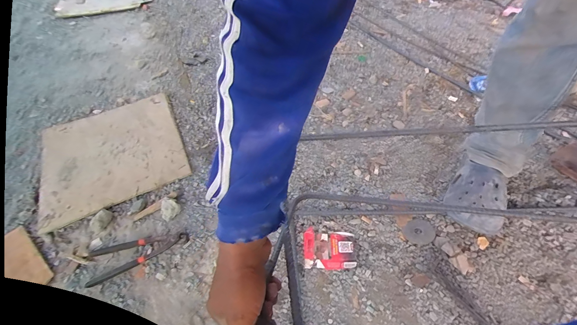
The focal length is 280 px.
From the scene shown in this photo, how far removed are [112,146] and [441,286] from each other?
0.893m

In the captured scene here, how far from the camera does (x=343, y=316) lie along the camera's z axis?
53.9 centimetres

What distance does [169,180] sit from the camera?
736mm

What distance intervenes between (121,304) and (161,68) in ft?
2.875

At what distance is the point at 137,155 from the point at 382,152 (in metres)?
0.686

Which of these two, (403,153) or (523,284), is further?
(403,153)

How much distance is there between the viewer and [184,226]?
668 mm

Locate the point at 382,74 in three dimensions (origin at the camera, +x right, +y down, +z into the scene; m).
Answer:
(0.330, -0.312, 0.989)

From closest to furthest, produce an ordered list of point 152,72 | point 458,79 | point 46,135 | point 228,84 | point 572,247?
1. point 228,84
2. point 572,247
3. point 46,135
4. point 458,79
5. point 152,72

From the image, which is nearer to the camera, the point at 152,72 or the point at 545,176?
the point at 545,176

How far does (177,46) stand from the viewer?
1248 mm

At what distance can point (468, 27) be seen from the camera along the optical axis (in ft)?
3.732

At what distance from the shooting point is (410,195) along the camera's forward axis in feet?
2.261

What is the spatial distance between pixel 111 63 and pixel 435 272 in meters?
1.300

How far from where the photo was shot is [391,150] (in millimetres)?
776

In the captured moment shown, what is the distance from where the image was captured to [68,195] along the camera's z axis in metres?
0.713

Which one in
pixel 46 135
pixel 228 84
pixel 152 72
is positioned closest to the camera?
pixel 228 84

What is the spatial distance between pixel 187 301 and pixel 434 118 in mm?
809

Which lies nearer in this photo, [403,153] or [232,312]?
[232,312]

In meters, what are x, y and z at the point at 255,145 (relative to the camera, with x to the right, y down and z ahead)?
(-0.030, -0.015, 0.255)

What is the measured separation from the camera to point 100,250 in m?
0.631

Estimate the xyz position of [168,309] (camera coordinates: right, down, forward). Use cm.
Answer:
(-23.9, 29.4, 56.0)

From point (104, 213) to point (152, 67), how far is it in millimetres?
681
